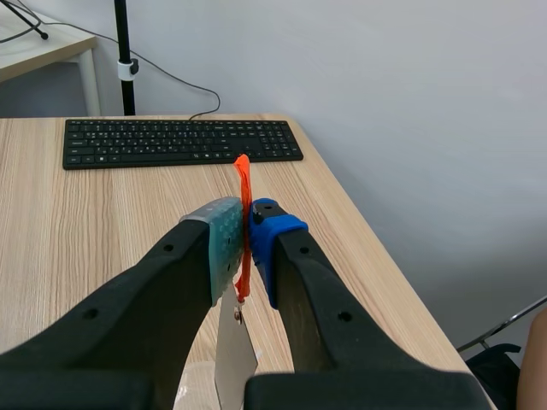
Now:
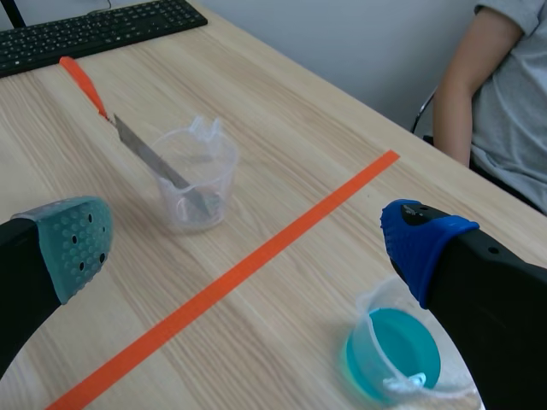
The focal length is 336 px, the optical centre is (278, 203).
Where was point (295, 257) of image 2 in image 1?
out of view
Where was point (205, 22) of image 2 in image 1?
[300, 158]
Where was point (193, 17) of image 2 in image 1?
[290, 150]
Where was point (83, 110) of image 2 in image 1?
[133, 238]
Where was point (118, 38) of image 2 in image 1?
[206, 155]
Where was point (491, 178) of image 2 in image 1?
out of view
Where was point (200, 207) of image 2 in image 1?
out of view
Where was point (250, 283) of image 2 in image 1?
out of view
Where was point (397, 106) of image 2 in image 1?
[479, 290]
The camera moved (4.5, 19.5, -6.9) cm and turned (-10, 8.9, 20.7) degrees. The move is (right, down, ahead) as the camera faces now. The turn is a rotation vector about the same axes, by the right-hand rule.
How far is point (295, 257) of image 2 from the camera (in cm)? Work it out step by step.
In image 1: out of view, so can't triangulate
Depth by eye ~ 38.7 cm
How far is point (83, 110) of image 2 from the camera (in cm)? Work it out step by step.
In image 1: (133, 238)
Lens distortion: small
Corrected for the turn = (133, 238) rotated by (10, -8.9, -20.7) degrees = (84, 243)
Shift in y = 243 - 110 = 133 px
Pixels from centre = 243 - 203 = 40 px
Depth = (focal length * move down - pixels from centre * move ahead) / shift = (336 * 19.5 - 40 * (-6.9)) / 133 = (6552 - (-276)) / 133 = 6828 / 133 = 51.3 cm
